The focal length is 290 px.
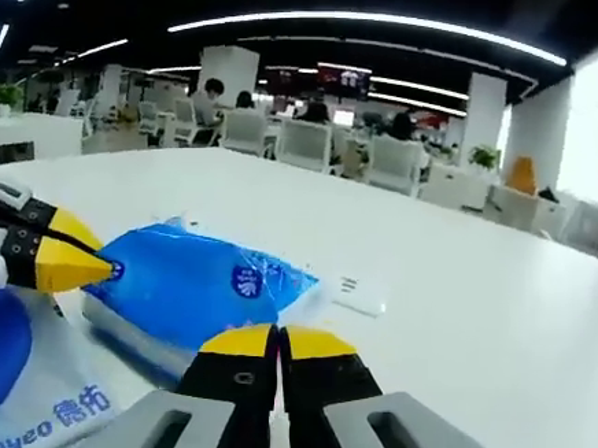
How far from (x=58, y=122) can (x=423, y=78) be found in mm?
4937

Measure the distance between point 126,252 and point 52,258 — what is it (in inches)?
1.82

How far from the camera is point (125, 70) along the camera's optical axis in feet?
12.877

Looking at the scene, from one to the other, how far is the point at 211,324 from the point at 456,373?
0.575 feet

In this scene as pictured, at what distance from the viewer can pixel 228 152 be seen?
97.2cm

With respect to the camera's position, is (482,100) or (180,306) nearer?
(180,306)

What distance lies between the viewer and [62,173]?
42.0 cm

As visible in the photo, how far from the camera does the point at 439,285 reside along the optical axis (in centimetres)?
30.4

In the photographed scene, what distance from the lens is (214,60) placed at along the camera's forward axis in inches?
161.43

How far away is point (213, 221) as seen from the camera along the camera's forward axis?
366 mm

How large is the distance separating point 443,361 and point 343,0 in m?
4.076

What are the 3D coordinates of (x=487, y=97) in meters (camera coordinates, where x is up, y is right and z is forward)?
(1.978, 3.200, 3.772)

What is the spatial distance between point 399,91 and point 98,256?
4981 millimetres

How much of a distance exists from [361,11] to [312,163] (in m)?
2.379

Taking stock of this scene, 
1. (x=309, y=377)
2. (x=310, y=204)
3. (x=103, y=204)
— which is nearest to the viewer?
(x=309, y=377)

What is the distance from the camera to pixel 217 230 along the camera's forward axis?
13.37 inches

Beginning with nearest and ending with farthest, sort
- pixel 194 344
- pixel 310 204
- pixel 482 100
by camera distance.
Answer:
1. pixel 194 344
2. pixel 310 204
3. pixel 482 100

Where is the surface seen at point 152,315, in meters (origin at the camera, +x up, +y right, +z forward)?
(-0.051, -0.076, 0.137)

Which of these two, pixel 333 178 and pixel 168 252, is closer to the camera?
pixel 168 252

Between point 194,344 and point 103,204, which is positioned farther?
point 103,204

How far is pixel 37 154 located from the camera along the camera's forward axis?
130.8 cm

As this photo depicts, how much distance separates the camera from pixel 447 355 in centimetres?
19.2

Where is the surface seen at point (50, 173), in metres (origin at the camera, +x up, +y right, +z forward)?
(0.087, -0.480, 0.405)
